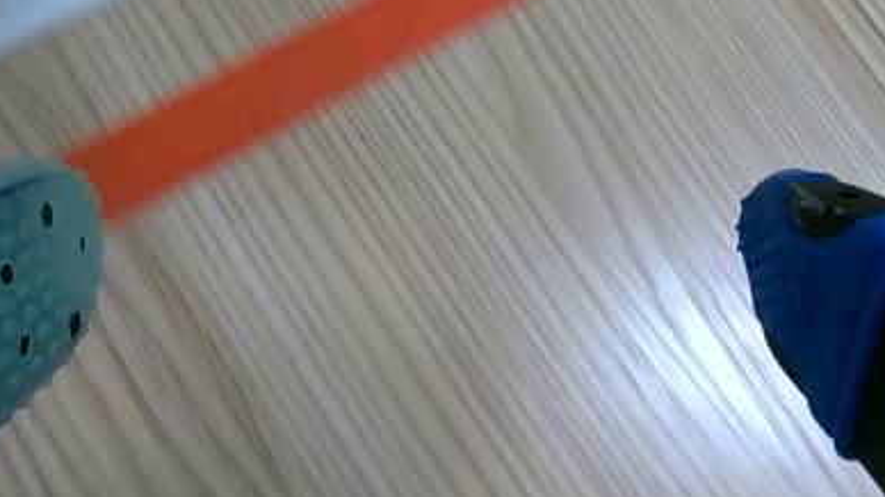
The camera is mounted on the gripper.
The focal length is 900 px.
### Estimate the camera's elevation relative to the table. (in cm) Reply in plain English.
It's 19.7 centimetres up.

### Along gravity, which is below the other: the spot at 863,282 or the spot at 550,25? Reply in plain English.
The spot at 550,25 is lower.

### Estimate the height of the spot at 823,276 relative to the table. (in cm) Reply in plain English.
Its height is 10.5 centimetres.

